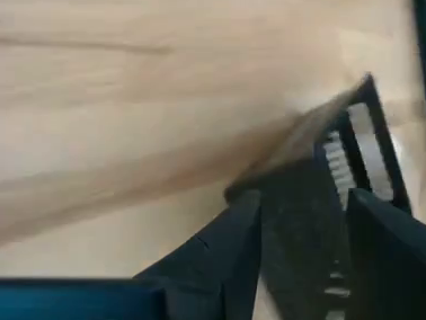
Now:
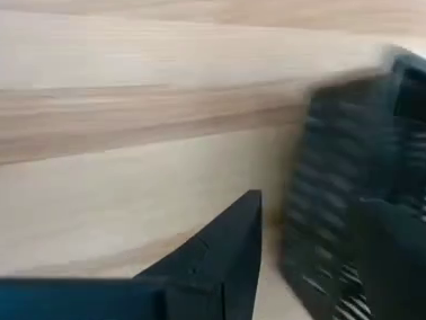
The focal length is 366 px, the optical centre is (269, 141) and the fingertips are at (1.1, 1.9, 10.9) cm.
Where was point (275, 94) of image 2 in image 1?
[186, 161]
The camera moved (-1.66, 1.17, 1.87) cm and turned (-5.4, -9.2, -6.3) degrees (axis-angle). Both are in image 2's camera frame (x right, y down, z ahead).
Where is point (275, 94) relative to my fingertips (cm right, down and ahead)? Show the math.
Match in image 1: (186, 161)
Lens distortion: small
Without the rotation = (186, 161) rotated by (5.4, 9.2, 6.3) degrees = (246, 121)
Disparity in x = 246 - 275 = -29 px
Pixels from centre = 246 - 269 = -23 px
Depth = (focal length * move right - pixels from centre * move ahead) / disparity = (366 * (-1.66) - (-23) * 1.87) / (-29) = (-607.56 - (-43.01)) / (-29) = -564.55 / (-29) = 19.5 cm
Right of the camera = (x - centre x) * depth / focal length = (275 - 269) * 19.5 / 366 = 0.3 cm
Down from the camera = (y - centre y) * depth / focal length = (94 - 141) * 19.5 / 366 = -2.5 cm
From the fingertips = (right, down, depth) - fingertips = (0.3, -2.5, 19.5) - (1.1, 1.9, 10.9) = (-0.8, -4.4, 8.6) cm
Between the fingers? no
